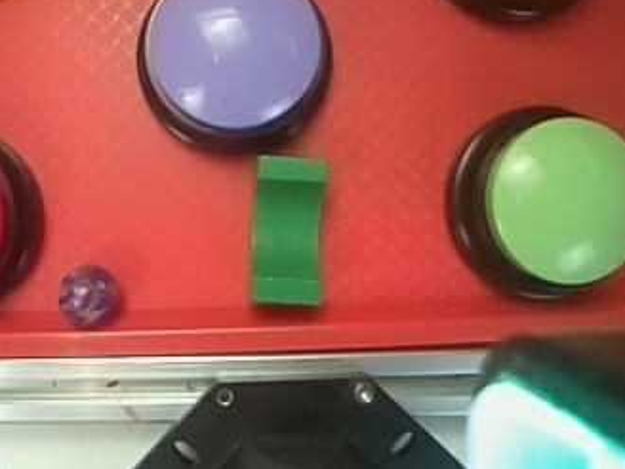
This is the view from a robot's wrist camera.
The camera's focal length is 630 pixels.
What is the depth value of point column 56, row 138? Roughly 27.2 cm.
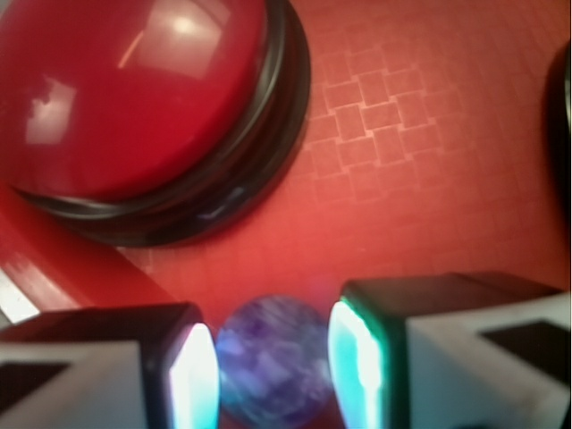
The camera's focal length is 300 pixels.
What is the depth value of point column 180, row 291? Roughly 7.5 cm.
